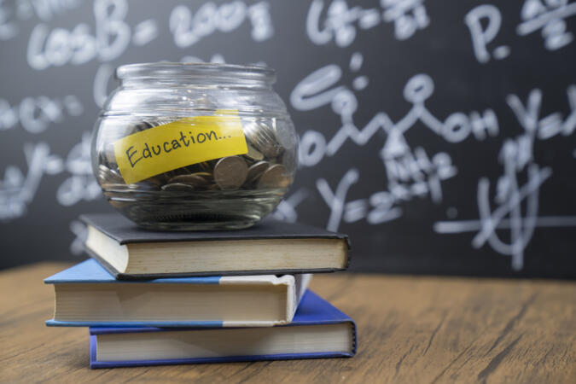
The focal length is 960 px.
The depth at the book with blue spine at <230, 341> is 66cm.
The z-distance from the camera to the glass jar is 66cm.
The copper coin at <177, 188> is at a depth of 67cm.
